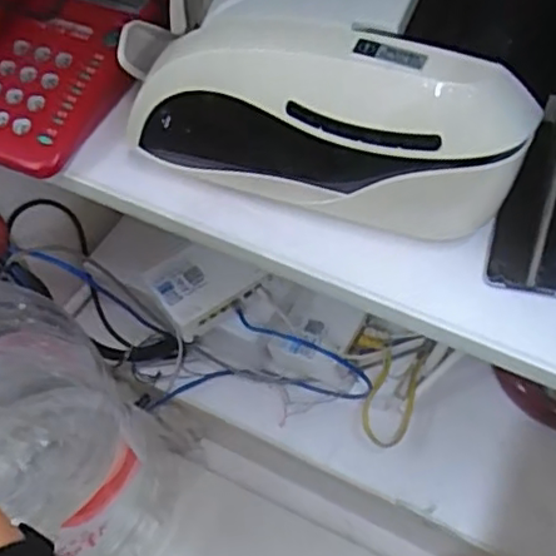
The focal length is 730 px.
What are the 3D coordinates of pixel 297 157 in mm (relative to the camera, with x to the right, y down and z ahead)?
(13, -78, 475)

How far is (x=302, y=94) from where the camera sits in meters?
0.409

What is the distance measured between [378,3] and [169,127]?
0.754 feet

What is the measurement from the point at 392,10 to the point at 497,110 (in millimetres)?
78

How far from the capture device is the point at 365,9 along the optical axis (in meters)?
0.399

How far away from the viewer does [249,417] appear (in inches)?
32.78

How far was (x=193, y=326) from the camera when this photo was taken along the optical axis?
78.8 centimetres

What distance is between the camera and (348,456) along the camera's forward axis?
79.2 centimetres

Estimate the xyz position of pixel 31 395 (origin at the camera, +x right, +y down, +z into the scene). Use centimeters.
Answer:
(-29.6, 14.1, 88.9)

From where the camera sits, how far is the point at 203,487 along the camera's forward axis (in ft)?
3.065

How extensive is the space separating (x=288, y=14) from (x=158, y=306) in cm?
44.0

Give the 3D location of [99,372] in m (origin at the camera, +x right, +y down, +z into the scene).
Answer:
(-0.196, 0.104, 0.809)

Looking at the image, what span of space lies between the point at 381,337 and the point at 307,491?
0.223 m

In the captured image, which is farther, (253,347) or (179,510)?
(179,510)

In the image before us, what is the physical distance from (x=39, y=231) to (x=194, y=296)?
207 millimetres

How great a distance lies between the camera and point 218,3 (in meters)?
0.444

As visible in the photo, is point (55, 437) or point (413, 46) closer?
point (413, 46)

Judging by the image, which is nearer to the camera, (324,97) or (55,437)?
(324,97)

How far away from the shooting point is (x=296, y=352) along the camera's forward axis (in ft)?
2.658

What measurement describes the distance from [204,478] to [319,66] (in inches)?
25.85

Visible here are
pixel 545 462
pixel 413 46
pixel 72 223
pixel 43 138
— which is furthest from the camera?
pixel 72 223

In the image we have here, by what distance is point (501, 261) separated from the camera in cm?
46.9

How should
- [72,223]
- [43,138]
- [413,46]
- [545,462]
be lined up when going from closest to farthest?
[413,46] → [43,138] → [545,462] → [72,223]
